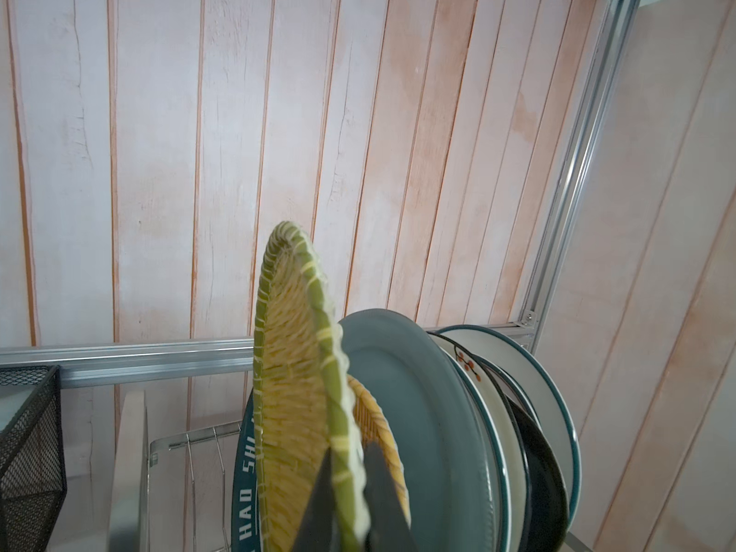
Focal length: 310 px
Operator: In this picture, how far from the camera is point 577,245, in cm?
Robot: approx. 61.7 cm
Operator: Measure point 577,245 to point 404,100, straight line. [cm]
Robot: approx. 43.3 cm
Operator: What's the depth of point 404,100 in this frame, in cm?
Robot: approx. 43.5 cm
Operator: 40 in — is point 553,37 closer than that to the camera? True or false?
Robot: true
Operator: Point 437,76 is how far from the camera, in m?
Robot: approx. 0.451 m
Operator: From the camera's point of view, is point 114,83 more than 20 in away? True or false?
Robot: false
